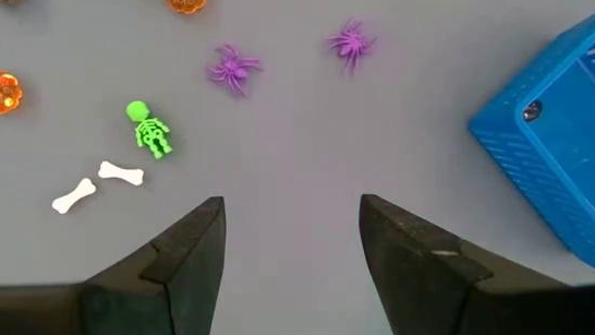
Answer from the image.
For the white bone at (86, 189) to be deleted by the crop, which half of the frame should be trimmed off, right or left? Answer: left
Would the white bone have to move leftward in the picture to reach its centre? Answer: no
